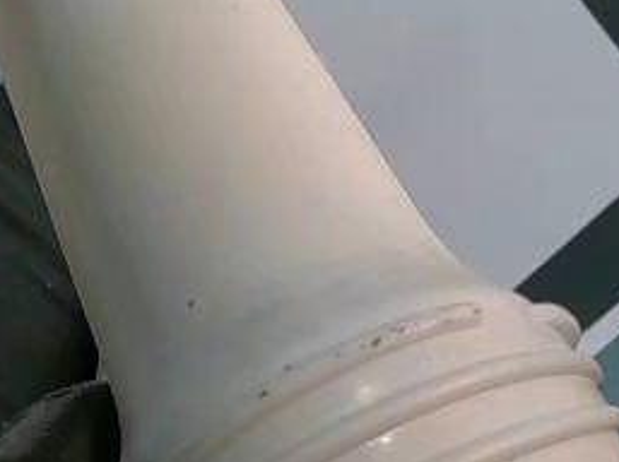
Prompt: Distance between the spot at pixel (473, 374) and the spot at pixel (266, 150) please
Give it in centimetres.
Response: Estimated: 3.3 centimetres.

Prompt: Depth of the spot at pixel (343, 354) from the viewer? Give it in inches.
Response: 2.7 inches, roughly.

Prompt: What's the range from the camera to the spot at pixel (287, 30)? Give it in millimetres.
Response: Its depth is about 110 millimetres.

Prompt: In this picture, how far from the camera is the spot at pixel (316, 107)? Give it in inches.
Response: About 3.9 inches.

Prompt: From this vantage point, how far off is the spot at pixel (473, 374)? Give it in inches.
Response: It's about 2.7 inches away.

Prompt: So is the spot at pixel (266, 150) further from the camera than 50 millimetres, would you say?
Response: Yes

